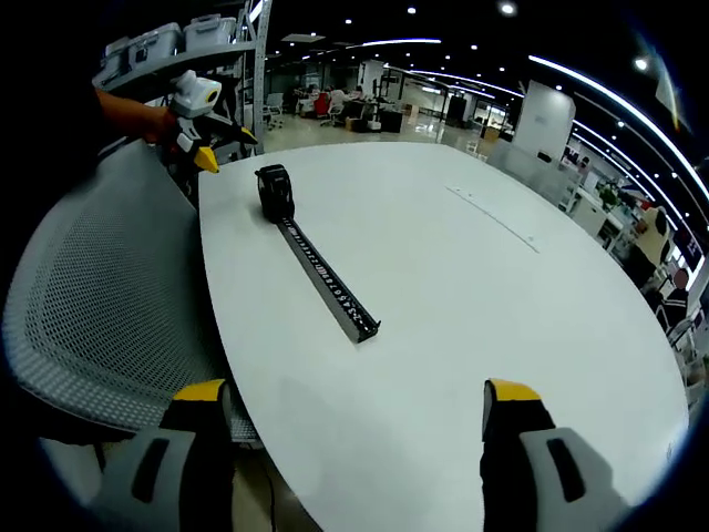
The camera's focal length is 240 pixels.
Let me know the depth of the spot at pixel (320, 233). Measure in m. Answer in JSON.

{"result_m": 0.357}

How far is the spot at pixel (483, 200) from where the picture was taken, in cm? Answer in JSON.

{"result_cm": 55.5}

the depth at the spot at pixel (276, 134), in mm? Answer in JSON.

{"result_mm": 3588}

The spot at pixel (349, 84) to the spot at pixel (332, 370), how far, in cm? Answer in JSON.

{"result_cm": 676.4}

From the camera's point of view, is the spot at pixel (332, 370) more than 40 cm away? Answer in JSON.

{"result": false}

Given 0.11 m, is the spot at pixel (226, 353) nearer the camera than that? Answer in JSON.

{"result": false}

